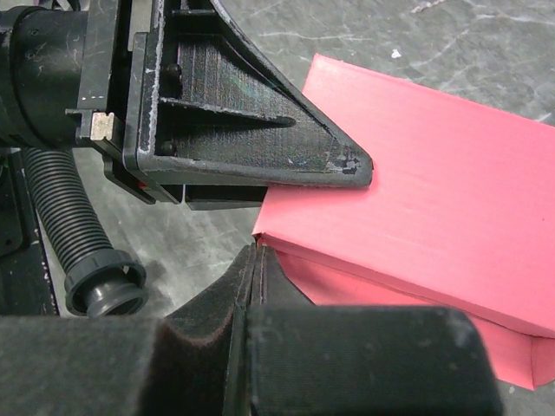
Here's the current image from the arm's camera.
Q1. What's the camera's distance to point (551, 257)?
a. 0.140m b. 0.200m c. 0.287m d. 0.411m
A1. a

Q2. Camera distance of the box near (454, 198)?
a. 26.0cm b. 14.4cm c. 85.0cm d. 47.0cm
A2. b

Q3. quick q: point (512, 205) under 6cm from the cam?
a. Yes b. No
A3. b

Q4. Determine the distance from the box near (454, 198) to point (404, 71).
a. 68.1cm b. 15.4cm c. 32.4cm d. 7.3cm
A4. c

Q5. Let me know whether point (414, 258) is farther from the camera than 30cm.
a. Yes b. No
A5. b

